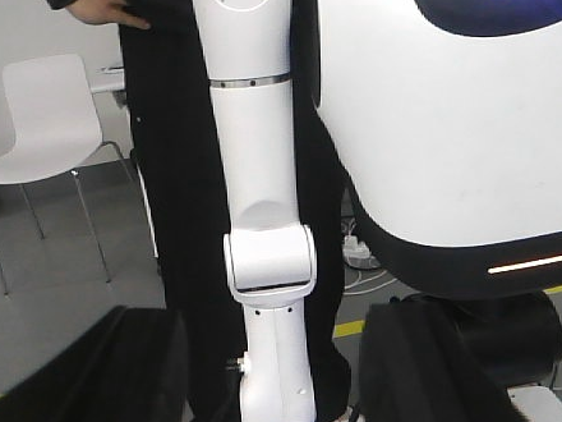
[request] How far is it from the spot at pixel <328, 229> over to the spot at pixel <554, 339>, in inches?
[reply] 18.2 inches
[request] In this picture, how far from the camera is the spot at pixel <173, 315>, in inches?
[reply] 4.6 inches
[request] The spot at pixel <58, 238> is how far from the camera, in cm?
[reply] 289.2 centimetres
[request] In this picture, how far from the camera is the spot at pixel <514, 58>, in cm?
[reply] 52.3 centimetres
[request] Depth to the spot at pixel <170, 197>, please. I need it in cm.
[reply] 103.7 centimetres
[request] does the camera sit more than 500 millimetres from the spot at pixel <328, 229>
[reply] yes
